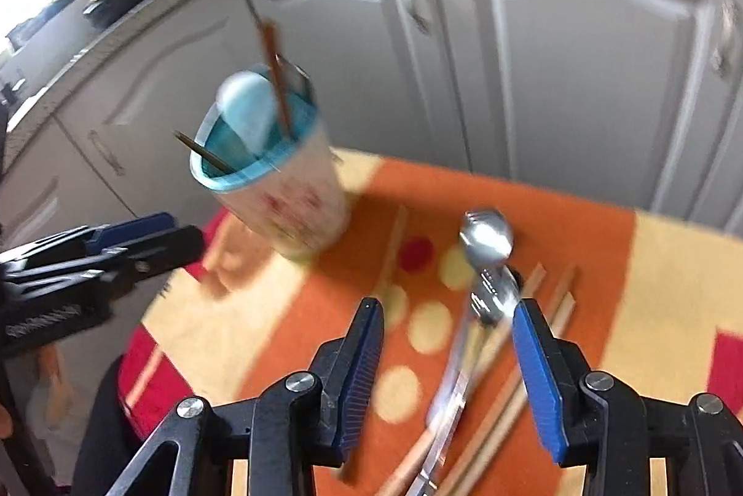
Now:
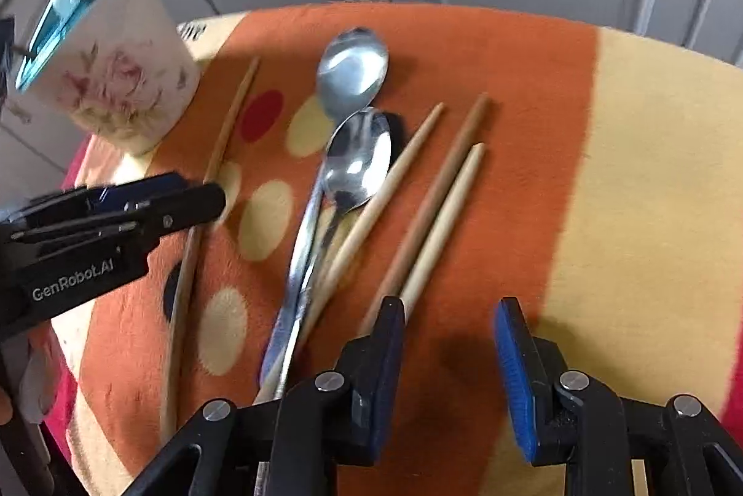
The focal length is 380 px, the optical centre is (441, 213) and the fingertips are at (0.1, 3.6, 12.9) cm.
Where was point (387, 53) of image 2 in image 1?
[511, 229]
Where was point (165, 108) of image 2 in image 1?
[327, 229]
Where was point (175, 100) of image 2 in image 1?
[334, 224]
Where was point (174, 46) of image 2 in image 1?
[334, 180]
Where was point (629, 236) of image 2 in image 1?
[646, 347]
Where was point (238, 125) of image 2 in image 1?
[398, 257]
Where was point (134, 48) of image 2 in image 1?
[317, 183]
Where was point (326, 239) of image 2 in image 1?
[475, 344]
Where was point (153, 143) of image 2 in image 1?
[313, 254]
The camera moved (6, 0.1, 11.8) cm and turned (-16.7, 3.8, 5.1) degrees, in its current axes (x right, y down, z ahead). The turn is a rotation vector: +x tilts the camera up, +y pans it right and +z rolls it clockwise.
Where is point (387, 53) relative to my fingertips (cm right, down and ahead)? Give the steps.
In image 1: (511, 229)
Lens distortion: small
Corrected for the turn = (511, 229) rotated by (16.7, -3.8, -5.1) degrees = (483, 111)
Shift in x = 483 - 387 = 96 px
Pixels from centre = 483 - 441 = 42 px
Depth = (focal length * move right - pixels from centre * move ahead) / shift = (380 * 6 - 42 * 11.8) / 96 = (2280 - 495.6) / 96 = 1784.4 / 96 = 18.6 cm
Right of the camera: about -2.8 cm
Down from the camera: about -8.4 cm
Offset = (right, down, depth) - fingertips = (-2.8, -8.4, 18.6) - (0.1, 3.6, 12.9) = (-2.9, -12.0, 5.7) cm
Between the fingers? no
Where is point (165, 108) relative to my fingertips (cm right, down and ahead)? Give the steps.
In image 1: (327, 229)
Lens distortion: too large to triangulate
Estimated depth: about 19.9 cm
Right of the camera: about -18.7 cm
Down from the camera: about -7.1 cm
Offset = (right, down, depth) - fingertips = (-18.7, -7.1, 19.9) - (0.1, 3.6, 12.9) = (-18.8, -10.7, 7.0) cm
Between the fingers? no
